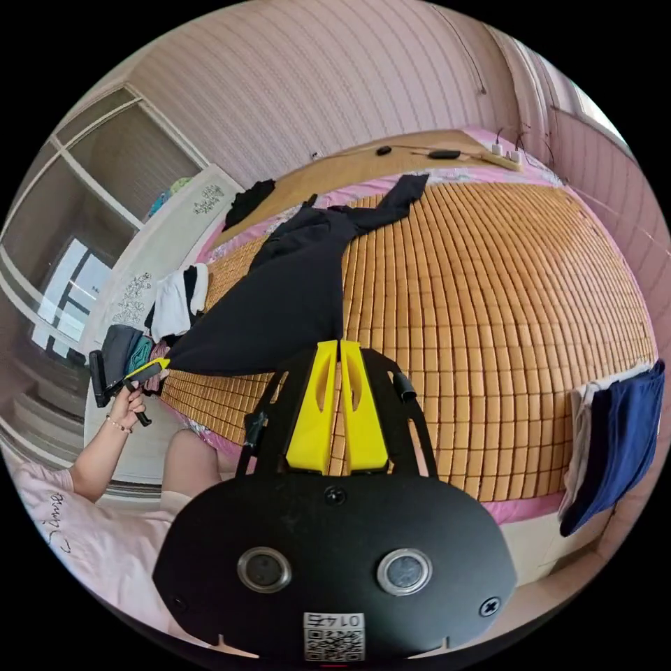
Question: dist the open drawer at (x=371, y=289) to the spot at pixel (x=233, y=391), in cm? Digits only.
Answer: No open drawer in view.

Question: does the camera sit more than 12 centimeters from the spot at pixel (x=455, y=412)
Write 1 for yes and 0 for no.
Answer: 1

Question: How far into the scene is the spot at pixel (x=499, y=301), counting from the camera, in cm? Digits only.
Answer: 28.9

